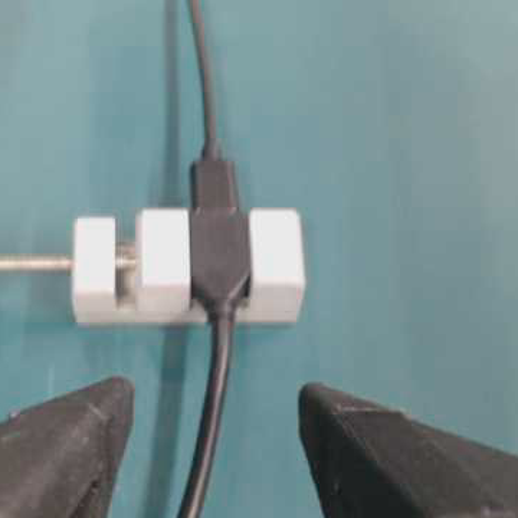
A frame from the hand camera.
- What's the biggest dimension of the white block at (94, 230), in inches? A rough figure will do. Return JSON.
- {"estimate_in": 1}
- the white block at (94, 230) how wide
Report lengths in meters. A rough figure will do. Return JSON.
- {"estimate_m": 0.01}
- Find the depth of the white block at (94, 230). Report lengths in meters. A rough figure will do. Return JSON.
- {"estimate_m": 0.25}
